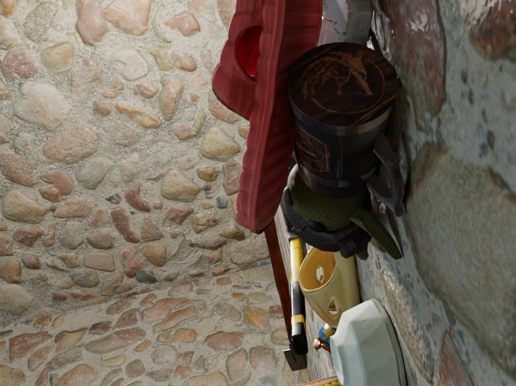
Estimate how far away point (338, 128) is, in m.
0.390
